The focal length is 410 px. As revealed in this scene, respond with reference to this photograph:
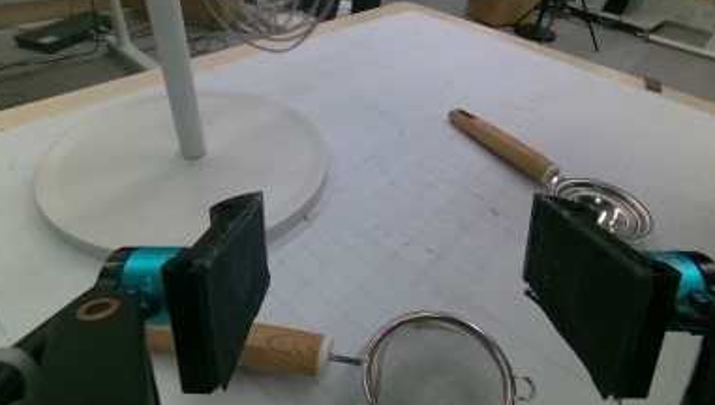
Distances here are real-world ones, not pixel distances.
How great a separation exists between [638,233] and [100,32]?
88.43 inches

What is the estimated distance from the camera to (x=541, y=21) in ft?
9.04

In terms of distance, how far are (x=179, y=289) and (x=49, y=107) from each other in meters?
0.41

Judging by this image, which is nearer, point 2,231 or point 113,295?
point 113,295

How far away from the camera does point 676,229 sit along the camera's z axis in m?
0.32

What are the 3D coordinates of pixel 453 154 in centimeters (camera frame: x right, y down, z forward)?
(8.7, -4.4, 37.1)

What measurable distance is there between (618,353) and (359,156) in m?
0.29

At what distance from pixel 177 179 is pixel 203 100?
0.12 m

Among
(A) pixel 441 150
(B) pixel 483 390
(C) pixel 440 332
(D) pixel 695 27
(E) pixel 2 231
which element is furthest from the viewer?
(D) pixel 695 27

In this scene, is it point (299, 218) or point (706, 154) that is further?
point (706, 154)

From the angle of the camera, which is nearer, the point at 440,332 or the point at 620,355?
the point at 620,355

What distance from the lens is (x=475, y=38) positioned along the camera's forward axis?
616mm

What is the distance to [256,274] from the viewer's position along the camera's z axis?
9.5 cm

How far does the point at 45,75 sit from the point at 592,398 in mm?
2043

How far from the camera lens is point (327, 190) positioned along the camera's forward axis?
1.035ft

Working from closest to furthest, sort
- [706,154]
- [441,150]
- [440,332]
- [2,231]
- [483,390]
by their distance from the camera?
1. [483,390]
2. [440,332]
3. [2,231]
4. [441,150]
5. [706,154]

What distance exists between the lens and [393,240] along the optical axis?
0.925 feet

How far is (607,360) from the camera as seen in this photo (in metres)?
0.07

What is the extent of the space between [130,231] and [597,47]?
3.05 metres

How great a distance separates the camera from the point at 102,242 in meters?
0.24

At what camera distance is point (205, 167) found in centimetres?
30.3

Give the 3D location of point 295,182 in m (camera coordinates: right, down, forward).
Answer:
(-0.046, -0.015, 0.302)

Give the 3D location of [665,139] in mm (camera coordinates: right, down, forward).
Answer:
(333, -68, 437)
